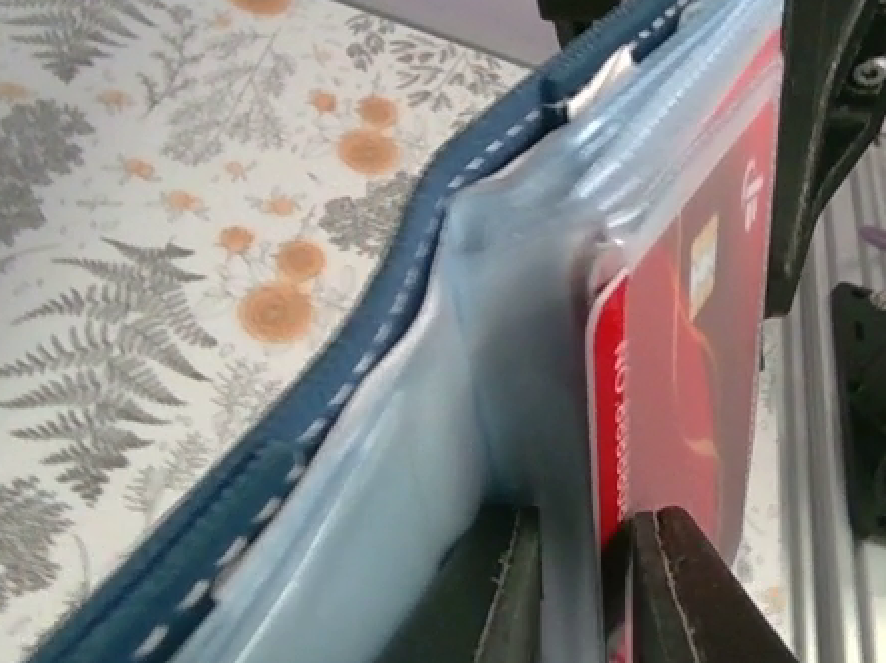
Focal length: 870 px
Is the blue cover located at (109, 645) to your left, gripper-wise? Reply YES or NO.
YES
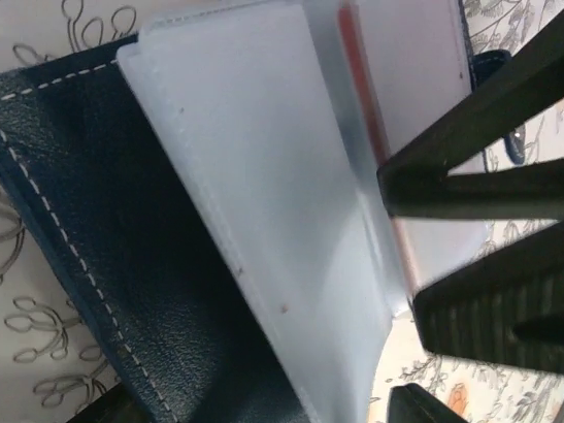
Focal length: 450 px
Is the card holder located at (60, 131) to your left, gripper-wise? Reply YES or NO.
YES
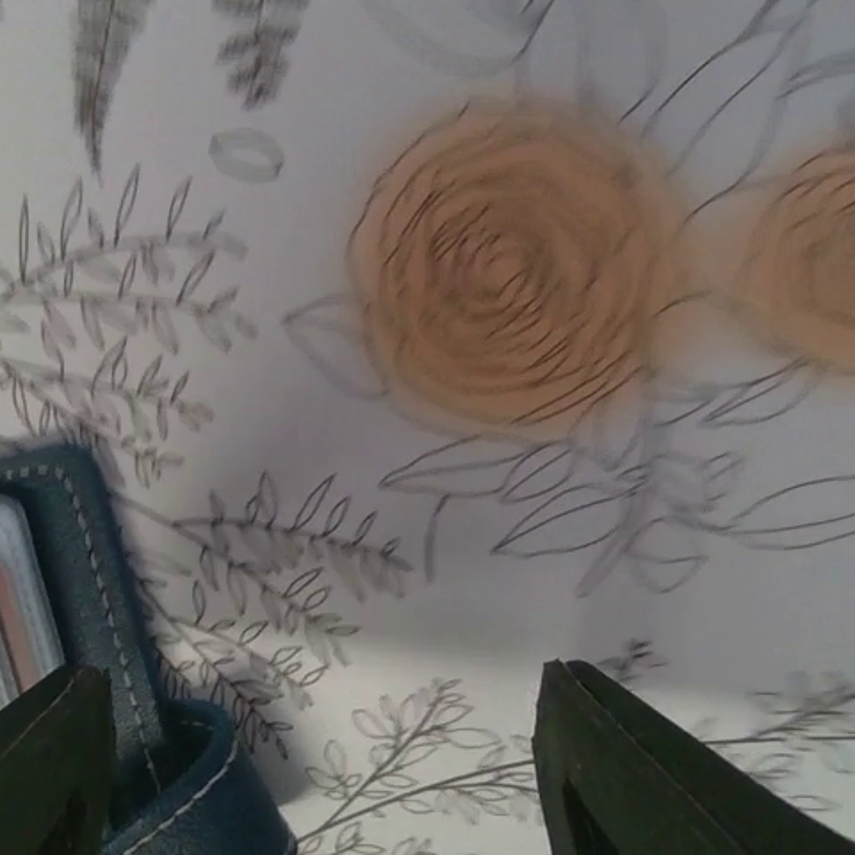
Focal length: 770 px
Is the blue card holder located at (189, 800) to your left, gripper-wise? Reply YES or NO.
YES
